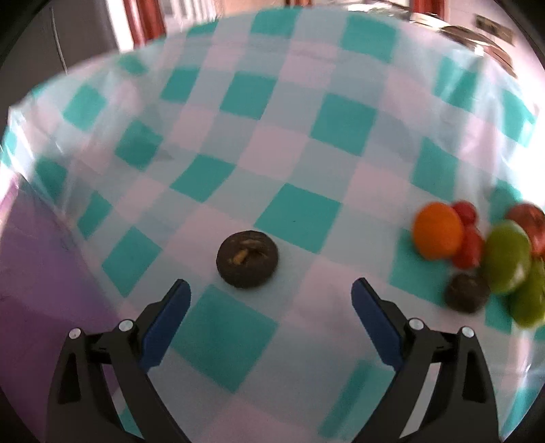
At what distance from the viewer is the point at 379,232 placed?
0.162 m

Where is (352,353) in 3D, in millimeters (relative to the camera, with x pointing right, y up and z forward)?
(53, -85, 112)

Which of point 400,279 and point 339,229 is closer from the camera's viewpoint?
point 400,279

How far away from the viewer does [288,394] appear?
0.330ft

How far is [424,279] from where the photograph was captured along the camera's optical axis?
134 mm

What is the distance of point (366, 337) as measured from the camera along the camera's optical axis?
0.385ft

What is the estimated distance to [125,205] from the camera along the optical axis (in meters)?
0.201

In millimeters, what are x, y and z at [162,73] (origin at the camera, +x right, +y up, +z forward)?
(-164, 226, 222)

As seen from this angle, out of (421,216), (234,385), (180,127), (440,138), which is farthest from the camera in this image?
(180,127)

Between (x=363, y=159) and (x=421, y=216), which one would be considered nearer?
(x=421, y=216)

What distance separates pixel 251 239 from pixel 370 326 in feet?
0.315

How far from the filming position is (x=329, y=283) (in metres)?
0.142

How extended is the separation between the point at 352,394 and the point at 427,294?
9.5cm

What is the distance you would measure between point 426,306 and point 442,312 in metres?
0.019

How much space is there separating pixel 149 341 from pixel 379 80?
275mm

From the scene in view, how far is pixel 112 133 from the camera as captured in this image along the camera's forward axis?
197 mm

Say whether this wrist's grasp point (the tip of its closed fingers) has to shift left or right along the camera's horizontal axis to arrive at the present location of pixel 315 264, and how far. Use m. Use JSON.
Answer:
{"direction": "right", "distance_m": 0.033}

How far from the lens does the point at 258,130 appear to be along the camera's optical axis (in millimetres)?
214

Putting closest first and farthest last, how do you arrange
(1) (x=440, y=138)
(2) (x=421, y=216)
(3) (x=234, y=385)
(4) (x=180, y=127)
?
(3) (x=234, y=385)
(2) (x=421, y=216)
(1) (x=440, y=138)
(4) (x=180, y=127)

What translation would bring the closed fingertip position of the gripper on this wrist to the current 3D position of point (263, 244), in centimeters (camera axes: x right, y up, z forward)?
(-0.6, 2.1, 1.6)

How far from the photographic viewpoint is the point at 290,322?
0.423ft

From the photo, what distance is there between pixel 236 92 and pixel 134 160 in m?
0.154

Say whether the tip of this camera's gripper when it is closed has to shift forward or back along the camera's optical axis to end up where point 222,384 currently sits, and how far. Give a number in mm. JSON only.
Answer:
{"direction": "back", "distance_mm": 25}

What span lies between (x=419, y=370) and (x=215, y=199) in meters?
0.196

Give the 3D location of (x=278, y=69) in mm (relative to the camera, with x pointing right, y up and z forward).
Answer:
(7, 176, 190)

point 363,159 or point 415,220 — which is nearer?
point 415,220

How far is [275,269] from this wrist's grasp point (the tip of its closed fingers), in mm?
18
